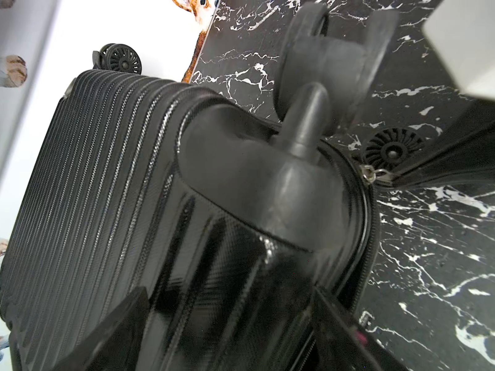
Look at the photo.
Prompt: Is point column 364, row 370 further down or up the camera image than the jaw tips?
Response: down

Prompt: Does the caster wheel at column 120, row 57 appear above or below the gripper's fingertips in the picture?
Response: above

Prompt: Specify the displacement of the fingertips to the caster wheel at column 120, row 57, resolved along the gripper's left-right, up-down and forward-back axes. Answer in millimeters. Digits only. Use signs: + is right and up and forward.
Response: (-199, 106, 368)

